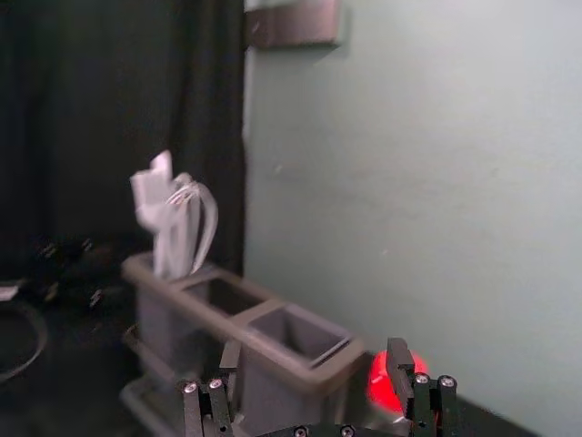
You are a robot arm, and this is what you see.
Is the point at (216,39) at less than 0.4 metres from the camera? No.
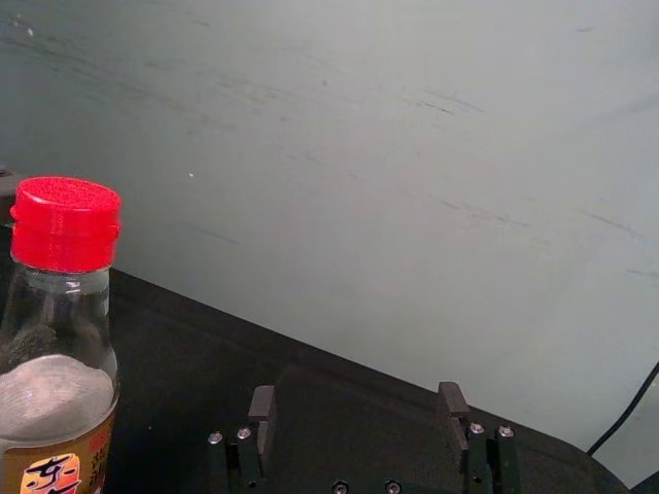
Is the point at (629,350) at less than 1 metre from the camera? Yes.
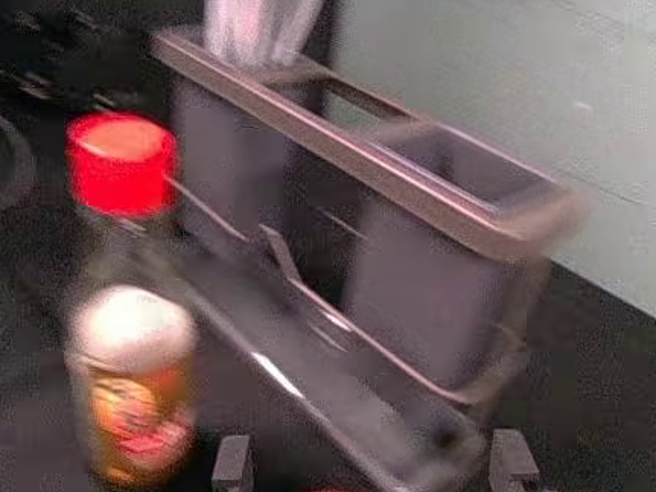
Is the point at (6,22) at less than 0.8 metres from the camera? Yes.
